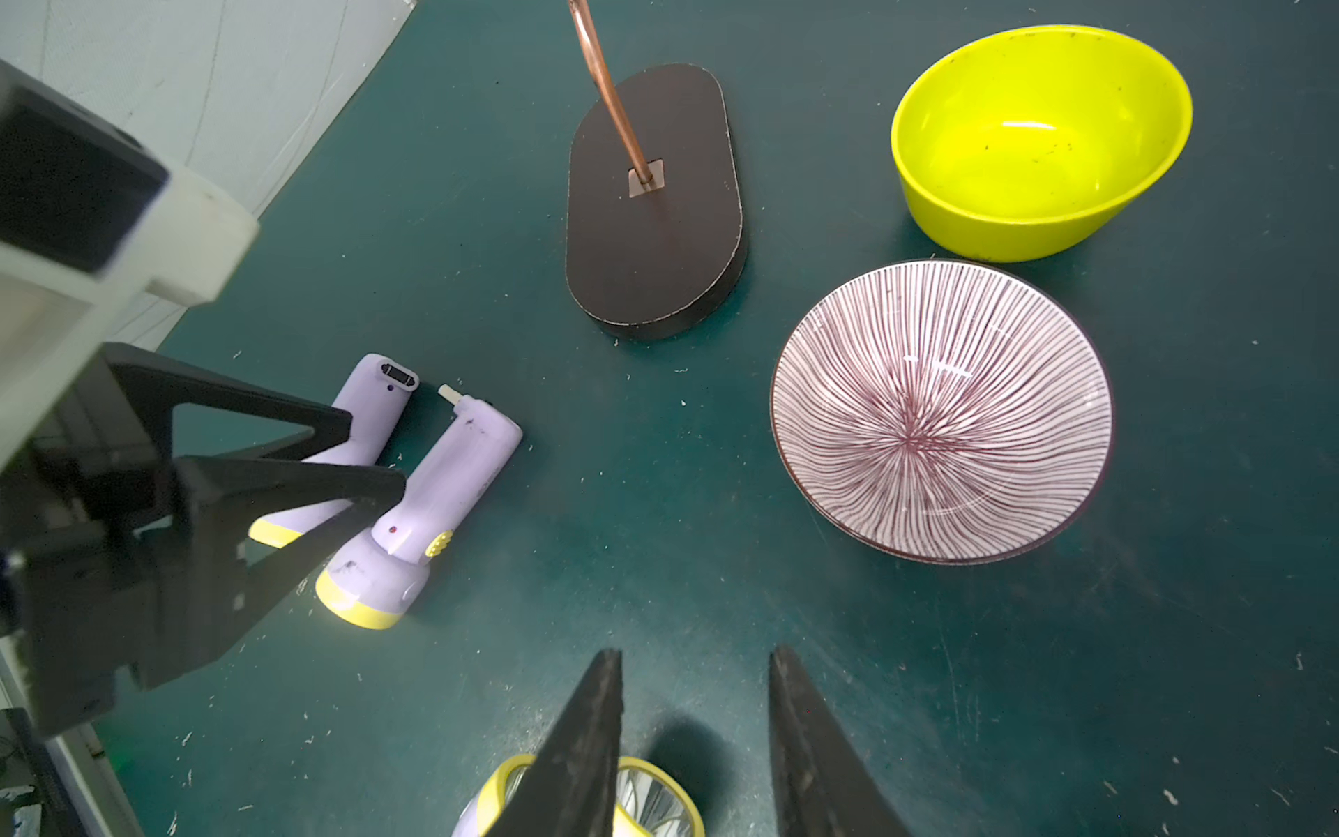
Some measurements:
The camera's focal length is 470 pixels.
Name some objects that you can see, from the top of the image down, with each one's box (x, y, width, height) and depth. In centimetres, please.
dark brown oval stand: [566, 0, 181, 340]; 30.3 cm
yellow-green bowl: [891, 26, 301, 236]; 26.2 cm
striped bowl: [771, 260, 342, 304]; 21.8 cm

